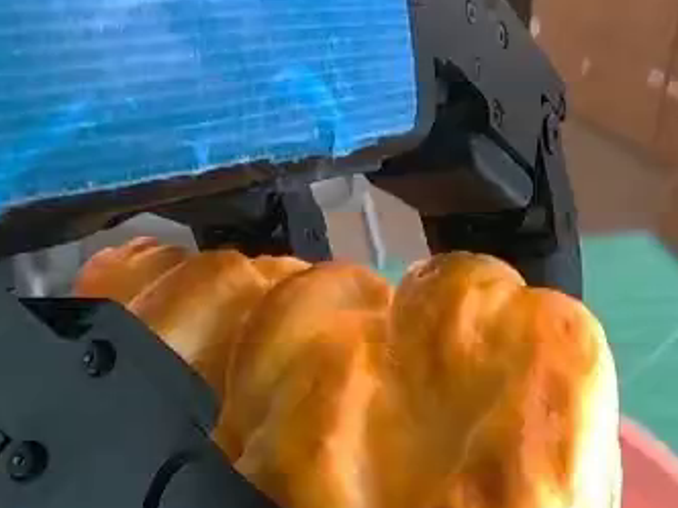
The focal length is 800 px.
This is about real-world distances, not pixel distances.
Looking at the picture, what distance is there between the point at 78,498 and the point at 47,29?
47mm

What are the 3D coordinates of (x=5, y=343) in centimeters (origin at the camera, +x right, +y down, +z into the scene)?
(-3.0, 0.8, 7.5)

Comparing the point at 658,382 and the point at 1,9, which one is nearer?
the point at 1,9

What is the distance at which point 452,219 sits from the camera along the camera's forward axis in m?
0.149

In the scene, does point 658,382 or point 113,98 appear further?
point 658,382

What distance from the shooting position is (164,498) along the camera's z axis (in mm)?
89

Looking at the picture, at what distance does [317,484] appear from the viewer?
0.102 metres

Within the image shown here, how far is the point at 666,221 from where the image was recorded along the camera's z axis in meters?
1.865

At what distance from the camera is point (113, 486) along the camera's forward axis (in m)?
0.087

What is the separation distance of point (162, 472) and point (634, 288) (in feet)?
1.406

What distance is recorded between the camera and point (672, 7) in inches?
81.68

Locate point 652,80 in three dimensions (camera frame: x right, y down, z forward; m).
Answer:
(0.874, -0.485, 2.173)

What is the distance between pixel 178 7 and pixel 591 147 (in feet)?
7.748

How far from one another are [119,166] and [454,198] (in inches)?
3.25

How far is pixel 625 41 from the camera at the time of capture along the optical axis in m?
2.254

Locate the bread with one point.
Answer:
(421, 429)

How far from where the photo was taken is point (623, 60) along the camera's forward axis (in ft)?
7.423
